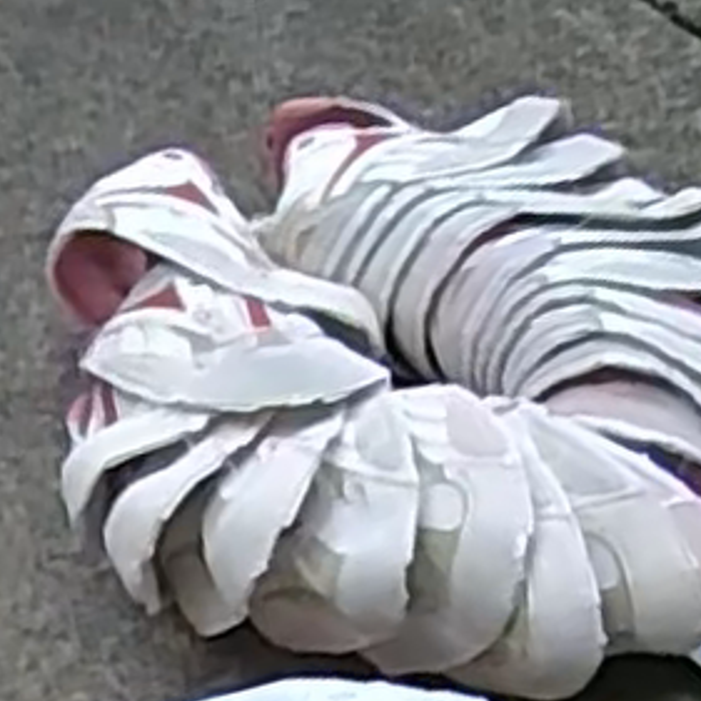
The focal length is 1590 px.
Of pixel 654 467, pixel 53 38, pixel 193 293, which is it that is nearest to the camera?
pixel 654 467

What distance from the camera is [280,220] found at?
99.3 cm

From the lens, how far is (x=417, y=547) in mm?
793

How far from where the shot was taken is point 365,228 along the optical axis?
0.972 metres

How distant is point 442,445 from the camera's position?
837 millimetres

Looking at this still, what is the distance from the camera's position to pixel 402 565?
0.771m

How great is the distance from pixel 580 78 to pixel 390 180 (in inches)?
12.98

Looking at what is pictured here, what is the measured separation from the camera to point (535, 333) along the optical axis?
89.0 cm

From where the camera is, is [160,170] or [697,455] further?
[160,170]

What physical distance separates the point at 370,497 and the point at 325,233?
229mm

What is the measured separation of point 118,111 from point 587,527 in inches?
25.08

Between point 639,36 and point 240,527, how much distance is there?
67.4cm

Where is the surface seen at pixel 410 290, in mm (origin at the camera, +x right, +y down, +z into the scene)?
(37, -36, 965)

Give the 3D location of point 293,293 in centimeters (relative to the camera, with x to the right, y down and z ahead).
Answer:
(-3.4, -3.4, 94.9)

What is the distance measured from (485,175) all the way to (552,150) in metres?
0.064

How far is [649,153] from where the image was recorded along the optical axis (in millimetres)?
1189

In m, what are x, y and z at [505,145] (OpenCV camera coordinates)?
(0.101, -0.133, 1.033)

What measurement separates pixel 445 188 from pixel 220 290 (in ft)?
0.510

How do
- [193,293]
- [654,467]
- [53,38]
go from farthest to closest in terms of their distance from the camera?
[53,38] → [193,293] → [654,467]

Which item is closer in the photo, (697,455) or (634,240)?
(697,455)

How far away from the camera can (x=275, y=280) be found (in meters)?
0.959

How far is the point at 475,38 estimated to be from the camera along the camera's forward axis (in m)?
1.307
